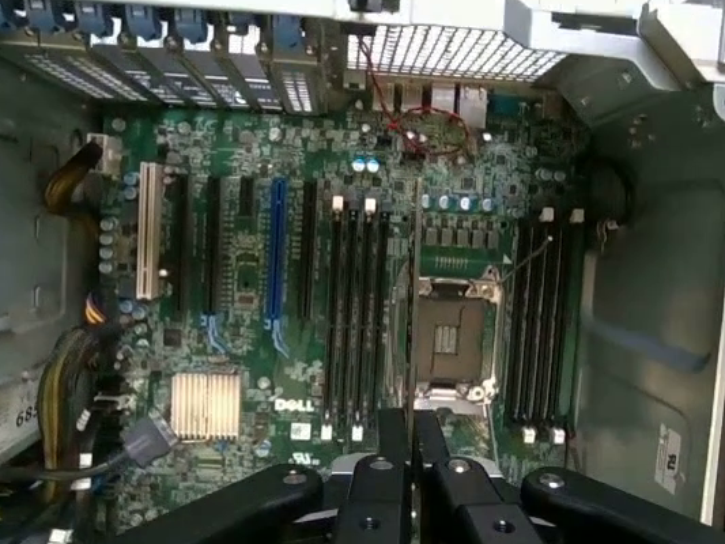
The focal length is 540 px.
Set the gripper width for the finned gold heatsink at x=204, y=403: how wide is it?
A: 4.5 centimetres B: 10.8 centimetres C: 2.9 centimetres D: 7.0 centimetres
A
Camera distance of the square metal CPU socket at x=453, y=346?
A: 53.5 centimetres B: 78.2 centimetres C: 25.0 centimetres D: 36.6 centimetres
D
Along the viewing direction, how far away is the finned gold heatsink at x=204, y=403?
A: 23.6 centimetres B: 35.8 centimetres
B
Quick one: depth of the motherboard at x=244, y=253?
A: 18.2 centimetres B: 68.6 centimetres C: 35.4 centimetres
C
